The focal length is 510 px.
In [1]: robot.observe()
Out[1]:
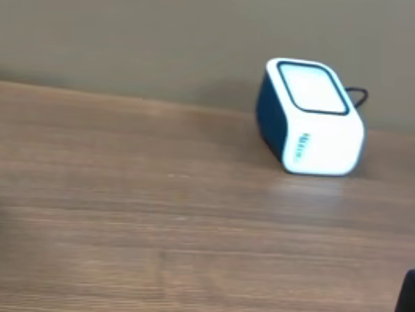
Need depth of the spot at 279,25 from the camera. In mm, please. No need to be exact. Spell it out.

Six hundred thirty-eight millimetres.

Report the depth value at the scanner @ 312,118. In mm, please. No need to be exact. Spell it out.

Five hundred forty millimetres.

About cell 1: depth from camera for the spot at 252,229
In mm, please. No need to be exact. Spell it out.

Four hundred fifty-three millimetres.

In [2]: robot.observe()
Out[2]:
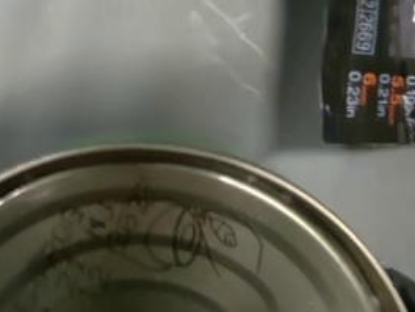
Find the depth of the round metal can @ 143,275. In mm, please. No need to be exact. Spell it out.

Sixty-eight millimetres.

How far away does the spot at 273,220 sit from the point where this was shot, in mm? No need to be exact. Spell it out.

Sixty-nine millimetres.

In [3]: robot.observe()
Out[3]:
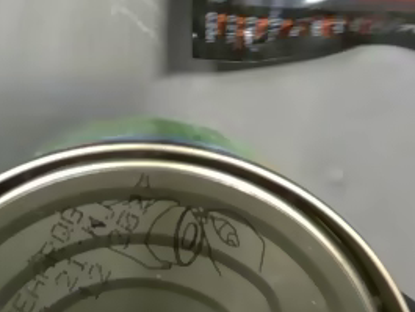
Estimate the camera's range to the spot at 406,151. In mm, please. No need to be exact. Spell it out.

One hundred sixty-two millimetres.

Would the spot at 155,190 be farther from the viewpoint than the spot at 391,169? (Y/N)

N.

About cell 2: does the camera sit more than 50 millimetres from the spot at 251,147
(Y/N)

Y.

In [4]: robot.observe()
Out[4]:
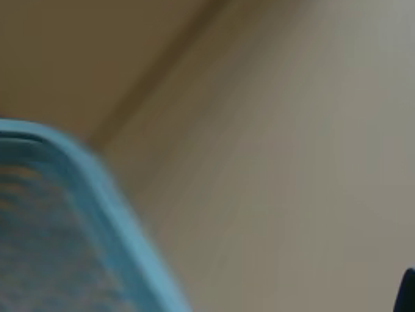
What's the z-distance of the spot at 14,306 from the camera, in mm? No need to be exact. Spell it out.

Five hundred twenty-three millimetres.

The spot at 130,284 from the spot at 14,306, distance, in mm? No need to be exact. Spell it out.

One hundred forty-seven millimetres.

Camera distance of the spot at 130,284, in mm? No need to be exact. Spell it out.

Four hundred seventy-one millimetres.

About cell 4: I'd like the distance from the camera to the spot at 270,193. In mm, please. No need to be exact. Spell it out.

Six hundred ninety millimetres.

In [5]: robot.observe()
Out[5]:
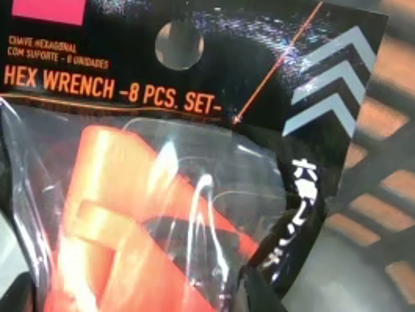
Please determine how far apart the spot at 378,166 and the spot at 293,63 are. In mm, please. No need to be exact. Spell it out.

Eighty-two millimetres.

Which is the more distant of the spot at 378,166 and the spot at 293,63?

The spot at 378,166.

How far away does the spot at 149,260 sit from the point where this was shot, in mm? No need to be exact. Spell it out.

Eighty-four millimetres.

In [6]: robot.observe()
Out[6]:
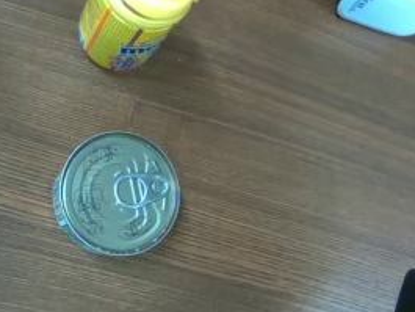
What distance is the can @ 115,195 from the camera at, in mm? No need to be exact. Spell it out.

Three hundred three millimetres.

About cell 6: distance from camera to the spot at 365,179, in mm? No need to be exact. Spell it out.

Four hundred twenty-six millimetres.

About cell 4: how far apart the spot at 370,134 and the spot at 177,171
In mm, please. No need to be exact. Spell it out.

Two hundred seventy-eight millimetres.

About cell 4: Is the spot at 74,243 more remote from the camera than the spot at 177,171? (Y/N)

N.

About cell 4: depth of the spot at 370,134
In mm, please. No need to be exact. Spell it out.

Six hundred twenty-nine millimetres.

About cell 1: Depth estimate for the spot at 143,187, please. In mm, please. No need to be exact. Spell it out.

Four hundred sixty-eight millimetres.

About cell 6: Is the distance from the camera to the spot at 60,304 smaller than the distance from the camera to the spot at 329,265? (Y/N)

Y.

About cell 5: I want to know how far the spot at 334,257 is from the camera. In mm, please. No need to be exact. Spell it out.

Two hundred twenty-five millimetres.

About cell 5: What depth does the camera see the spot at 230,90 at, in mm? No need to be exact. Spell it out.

One hundred one millimetres.

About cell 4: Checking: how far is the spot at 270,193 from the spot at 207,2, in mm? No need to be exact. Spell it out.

Two hundred sixty-two millimetres.

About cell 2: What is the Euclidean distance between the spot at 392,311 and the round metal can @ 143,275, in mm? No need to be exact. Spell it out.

Thirty-four millimetres.

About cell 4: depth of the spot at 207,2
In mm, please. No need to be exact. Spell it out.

Six hundred forty-four millimetres.

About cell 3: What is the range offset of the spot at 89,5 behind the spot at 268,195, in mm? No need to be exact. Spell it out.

Sixty-one millimetres.

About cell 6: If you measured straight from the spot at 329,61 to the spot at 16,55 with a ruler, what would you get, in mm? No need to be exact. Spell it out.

Two hundred fifty-six millimetres.

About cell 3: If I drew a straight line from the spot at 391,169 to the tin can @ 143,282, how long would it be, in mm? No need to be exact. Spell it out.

One hundred thirteen millimetres.

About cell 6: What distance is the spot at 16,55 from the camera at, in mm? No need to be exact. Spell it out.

Three hundred twenty-seven millimetres.

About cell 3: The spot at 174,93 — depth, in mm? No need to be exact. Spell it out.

One hundred forty millimetres.

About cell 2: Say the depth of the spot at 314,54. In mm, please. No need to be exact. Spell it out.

Ninety-nine millimetres.

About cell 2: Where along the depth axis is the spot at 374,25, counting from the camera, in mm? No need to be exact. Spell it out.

Eighty-four millimetres.

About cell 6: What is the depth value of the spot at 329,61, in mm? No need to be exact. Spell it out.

Four hundred thirty-eight millimetres.

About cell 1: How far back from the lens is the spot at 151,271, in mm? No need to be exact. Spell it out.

Three hundred seventy-eight millimetres.

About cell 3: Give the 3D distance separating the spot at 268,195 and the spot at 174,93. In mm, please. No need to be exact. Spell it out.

Seventy-seven millimetres.

